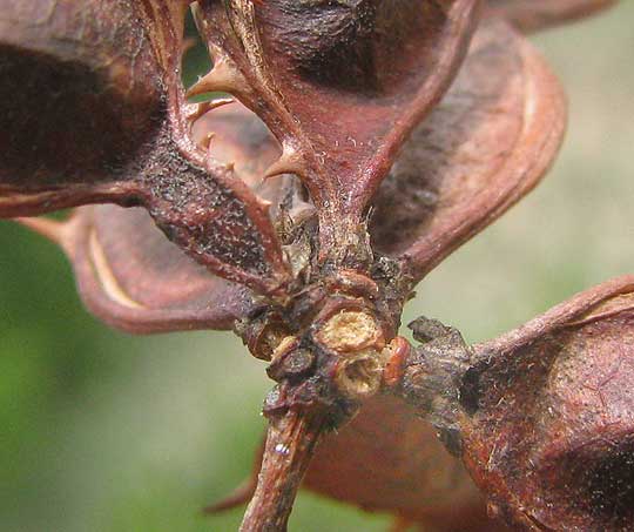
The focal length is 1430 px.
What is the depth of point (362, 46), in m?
0.113
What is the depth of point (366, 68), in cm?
11.4
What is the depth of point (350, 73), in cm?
11.3
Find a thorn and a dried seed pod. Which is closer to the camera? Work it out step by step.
Thorn: pixel (218, 80), depth: about 10.2 cm
Dried seed pod: pixel (471, 153), depth: about 12.5 cm
Comparison: 10.2 < 12.5
Closer: thorn
